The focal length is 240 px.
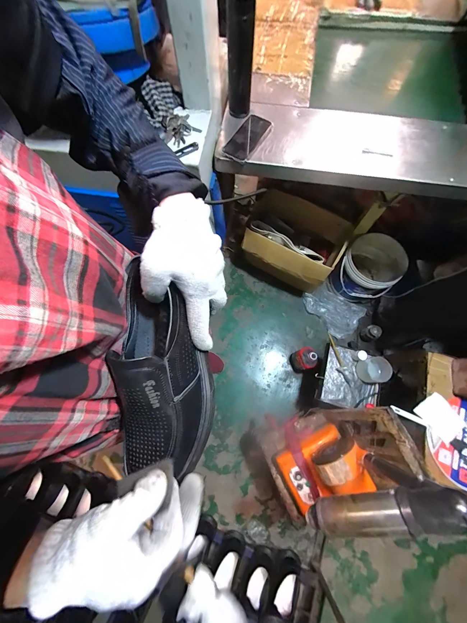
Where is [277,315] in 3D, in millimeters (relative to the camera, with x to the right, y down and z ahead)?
(248, 23, 1351)

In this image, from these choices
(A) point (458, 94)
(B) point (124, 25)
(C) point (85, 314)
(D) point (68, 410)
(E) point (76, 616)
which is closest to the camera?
(C) point (85, 314)

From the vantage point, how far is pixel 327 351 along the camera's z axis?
0.98m

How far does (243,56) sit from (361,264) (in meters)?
1.10

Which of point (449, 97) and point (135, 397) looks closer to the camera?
point (135, 397)

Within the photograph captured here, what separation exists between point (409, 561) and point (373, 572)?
176mm

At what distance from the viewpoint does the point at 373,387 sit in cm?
96.5

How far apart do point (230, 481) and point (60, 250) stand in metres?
1.27

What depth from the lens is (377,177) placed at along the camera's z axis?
0.66 metres

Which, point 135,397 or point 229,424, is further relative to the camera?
point 229,424

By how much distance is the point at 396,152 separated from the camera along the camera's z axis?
2.182 ft

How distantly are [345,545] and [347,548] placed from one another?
13 mm

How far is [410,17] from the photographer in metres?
0.83

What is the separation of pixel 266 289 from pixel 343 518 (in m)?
1.04

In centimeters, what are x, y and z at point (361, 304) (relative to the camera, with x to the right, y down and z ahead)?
(73.7, -4.2, 137.7)

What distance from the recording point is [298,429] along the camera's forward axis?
2.855ft

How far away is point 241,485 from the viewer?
1113 millimetres

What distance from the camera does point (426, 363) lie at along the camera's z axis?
0.76 meters

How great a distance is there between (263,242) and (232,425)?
0.83m

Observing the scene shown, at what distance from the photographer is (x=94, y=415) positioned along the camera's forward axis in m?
0.26

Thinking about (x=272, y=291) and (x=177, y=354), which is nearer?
(x=177, y=354)

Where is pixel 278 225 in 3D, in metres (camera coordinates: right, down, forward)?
(0.251, -0.475, 1.324)

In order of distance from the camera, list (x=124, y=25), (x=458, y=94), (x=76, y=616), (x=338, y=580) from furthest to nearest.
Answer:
(x=338, y=580)
(x=458, y=94)
(x=76, y=616)
(x=124, y=25)
